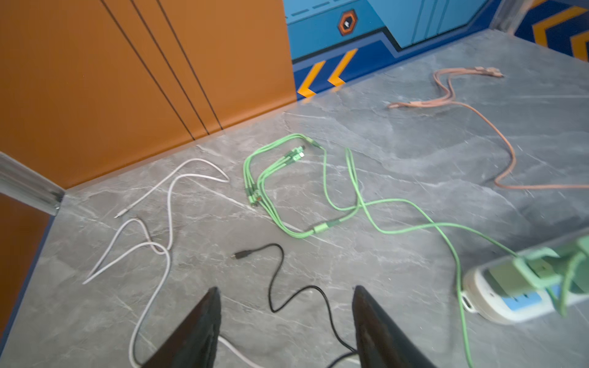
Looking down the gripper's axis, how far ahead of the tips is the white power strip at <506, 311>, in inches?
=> 2.6 inches or so.
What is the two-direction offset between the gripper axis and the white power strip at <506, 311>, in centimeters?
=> Go 21.6 centimeters to the right and 11.3 centimeters down.
